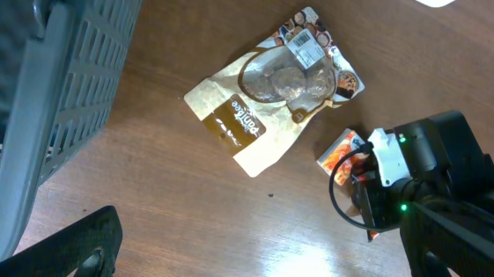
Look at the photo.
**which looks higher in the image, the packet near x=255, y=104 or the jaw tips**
The packet near x=255, y=104.

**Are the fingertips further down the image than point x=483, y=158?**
Yes.

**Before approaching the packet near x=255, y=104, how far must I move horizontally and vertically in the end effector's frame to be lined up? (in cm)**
Left: 1.2 centimeters and down: 8.8 centimeters.

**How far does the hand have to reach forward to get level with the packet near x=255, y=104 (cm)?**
30.5 centimeters.

